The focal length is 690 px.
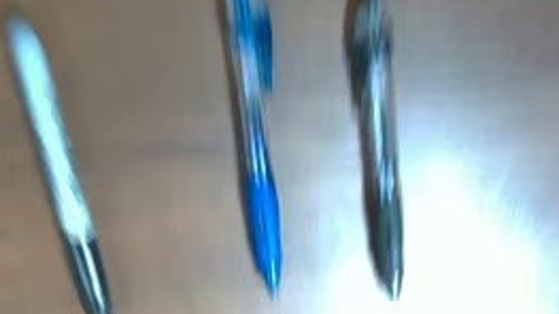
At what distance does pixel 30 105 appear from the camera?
0.851 feet

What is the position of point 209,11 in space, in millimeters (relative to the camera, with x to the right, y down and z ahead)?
(-27, -56, 264)

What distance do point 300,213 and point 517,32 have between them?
0.113 metres

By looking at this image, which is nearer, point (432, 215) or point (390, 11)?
point (390, 11)

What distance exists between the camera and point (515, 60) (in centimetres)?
29.8

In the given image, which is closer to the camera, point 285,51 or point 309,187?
point 285,51

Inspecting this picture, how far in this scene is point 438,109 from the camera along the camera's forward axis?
11.76 inches

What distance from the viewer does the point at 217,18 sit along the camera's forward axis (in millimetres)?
265

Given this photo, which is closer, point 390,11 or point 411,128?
point 390,11

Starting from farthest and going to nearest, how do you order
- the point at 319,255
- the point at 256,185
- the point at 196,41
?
the point at 319,255
the point at 256,185
the point at 196,41

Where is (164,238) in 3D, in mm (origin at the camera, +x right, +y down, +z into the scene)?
(-50, 36, 296)

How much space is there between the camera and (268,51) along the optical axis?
0.897 ft

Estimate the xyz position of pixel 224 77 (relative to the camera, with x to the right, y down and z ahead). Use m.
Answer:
(-0.023, -0.031, 0.274)

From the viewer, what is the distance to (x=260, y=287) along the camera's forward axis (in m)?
0.314

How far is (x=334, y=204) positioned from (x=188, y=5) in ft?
0.351

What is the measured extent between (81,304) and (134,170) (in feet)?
0.228

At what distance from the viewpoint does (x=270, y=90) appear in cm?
27.9

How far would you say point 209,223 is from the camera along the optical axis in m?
0.297

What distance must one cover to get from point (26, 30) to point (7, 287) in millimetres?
115

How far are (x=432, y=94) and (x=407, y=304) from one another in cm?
10.1

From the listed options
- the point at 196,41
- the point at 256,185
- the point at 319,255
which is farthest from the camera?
the point at 319,255

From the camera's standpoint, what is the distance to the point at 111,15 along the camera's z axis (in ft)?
0.841

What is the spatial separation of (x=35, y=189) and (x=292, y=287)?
0.404ft
